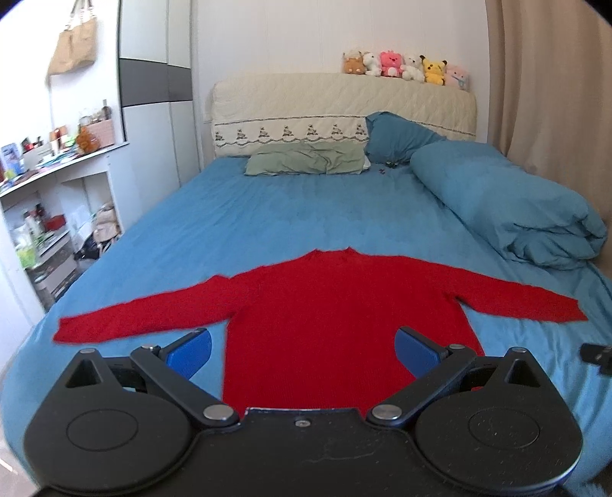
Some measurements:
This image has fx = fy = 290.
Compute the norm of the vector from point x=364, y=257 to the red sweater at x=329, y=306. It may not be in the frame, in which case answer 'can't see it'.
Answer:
0.203 m
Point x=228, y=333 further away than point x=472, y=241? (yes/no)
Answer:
no
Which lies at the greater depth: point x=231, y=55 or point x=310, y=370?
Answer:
point x=231, y=55
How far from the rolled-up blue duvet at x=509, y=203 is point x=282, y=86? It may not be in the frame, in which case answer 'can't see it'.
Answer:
1.474 m
